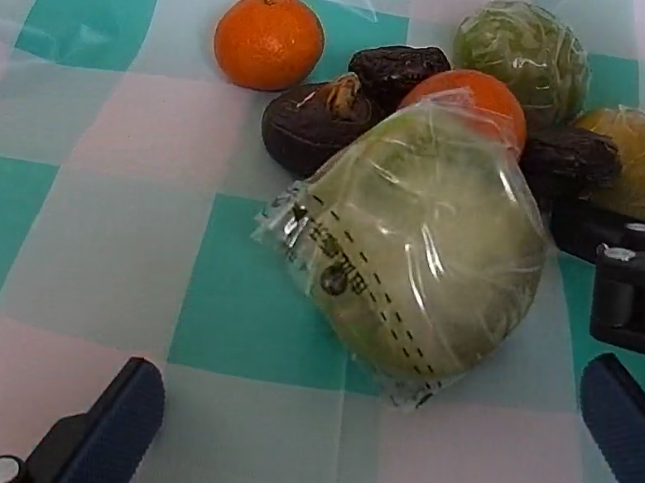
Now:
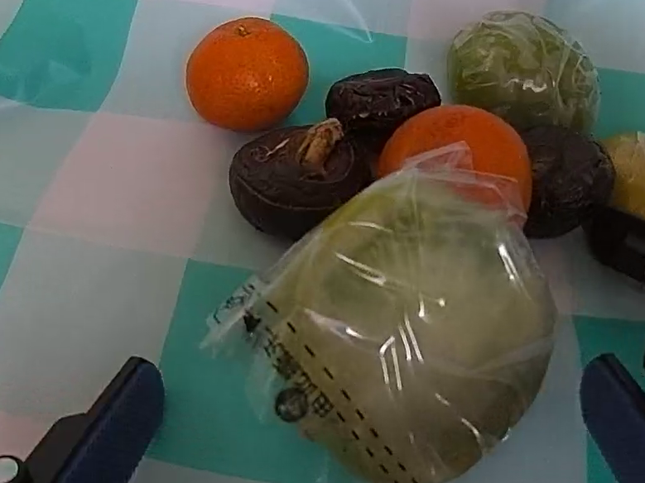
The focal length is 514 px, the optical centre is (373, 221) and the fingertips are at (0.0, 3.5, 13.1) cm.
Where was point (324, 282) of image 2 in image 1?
[360, 183]
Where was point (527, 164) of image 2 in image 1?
[522, 120]
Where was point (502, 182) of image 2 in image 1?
[500, 119]
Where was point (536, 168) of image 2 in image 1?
[529, 128]
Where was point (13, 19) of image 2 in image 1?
out of view
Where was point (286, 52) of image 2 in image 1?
[306, 21]
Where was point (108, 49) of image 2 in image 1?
[136, 16]
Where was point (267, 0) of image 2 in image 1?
out of view
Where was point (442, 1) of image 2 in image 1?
out of view
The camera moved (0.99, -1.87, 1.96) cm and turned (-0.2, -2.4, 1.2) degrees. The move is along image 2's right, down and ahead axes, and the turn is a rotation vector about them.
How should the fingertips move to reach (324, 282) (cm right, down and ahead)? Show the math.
Match in image 1: (360, 183)
Lens distortion: small
Corrected for the turn = (360, 183) rotated by (0.2, 2.4, -1.2) degrees = (381, 181)
Parallax in y = 181 - 282 = -101 px
Pixels from centre = 181 - 221 = -40 px
Depth = (focal length * move down - pixels from centre * move ahead) / parallax = (514 * (-1.87) - (-40) * 1.96) / (-101) = (-961.18 - (-78.4)) / (-101) = -882.78 / (-101) = 8.7 cm
Right of the camera = (x - centre x) * depth / focal length = (324 - 373) * 8.7 / 514 = -0.8 cm
Down from the camera = (y - centre y) * depth / focal length = (282 - 221) * 8.7 / 514 = 1.0 cm
Offset = (right, down, depth) - fingertips = (-0.8, 1.0, 8.7) - (0.0, 3.5, 13.1) = (-0.8, -2.5, -4.4) cm
Between the fingers? no
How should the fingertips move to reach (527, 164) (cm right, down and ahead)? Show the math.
Match in image 1: (522, 120)
Lens distortion: too large to triangulate
Depth ≈ 13.6 cm
Right of the camera ≈ 4.2 cm
Down from the camera ≈ -1.6 cm
Offset = (right, down, depth) - fingertips = (4.2, -1.6, 13.6) - (0.0, 3.5, 13.1) = (4.2, -5.1, 0.5) cm
Between the fingers? no
